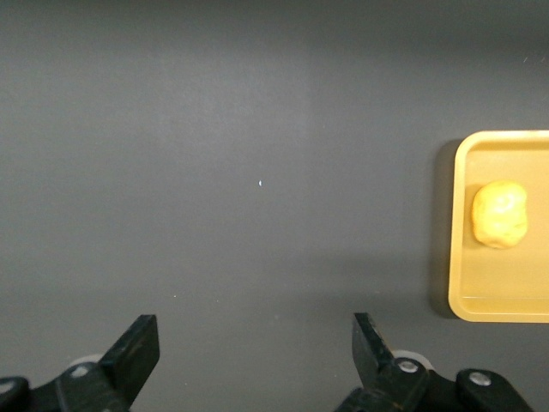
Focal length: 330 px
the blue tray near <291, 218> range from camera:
Not in view.
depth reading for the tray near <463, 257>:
48.5 cm.
